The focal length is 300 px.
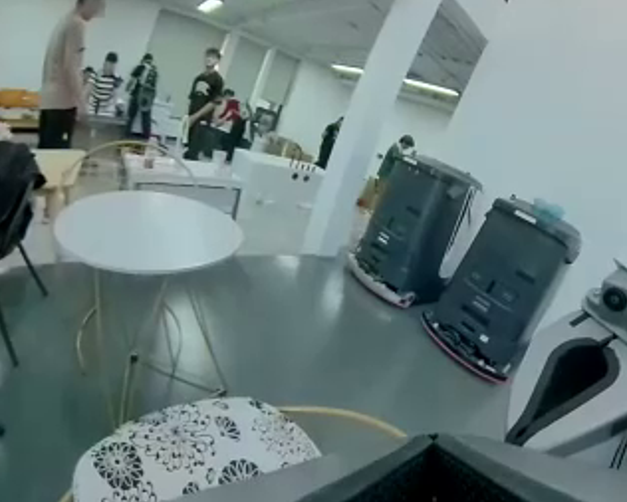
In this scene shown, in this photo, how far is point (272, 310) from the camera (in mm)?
1849

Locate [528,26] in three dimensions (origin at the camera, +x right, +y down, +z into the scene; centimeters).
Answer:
(161.6, -203.7, 184.7)

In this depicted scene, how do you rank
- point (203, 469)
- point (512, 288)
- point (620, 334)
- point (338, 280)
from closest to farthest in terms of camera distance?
point (620, 334)
point (203, 469)
point (512, 288)
point (338, 280)

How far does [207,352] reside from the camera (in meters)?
1.407

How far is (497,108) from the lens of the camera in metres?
2.086

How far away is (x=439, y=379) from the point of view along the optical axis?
149.2 centimetres

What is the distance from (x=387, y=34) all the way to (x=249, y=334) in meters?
2.297

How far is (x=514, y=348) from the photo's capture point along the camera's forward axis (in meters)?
1.416

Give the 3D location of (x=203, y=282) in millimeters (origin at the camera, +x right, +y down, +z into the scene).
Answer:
(-693, 186, 1960)

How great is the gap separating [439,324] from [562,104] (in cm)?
193.0

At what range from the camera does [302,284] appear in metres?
2.188

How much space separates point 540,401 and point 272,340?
5.110ft

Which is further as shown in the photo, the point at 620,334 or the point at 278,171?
the point at 278,171

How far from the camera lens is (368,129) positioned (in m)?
2.310

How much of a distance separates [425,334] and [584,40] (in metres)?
2.637

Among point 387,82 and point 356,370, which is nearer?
point 356,370

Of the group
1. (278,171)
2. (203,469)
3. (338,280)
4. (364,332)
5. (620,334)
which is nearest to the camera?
(620,334)

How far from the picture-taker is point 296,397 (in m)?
1.271

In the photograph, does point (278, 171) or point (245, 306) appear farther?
point (278, 171)

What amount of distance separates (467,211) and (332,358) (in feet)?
4.748

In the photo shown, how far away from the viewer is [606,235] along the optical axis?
136.6cm

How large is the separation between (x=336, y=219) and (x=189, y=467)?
2.266 m

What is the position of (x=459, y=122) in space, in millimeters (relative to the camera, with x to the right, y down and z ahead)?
(1209, -1198, 2381)
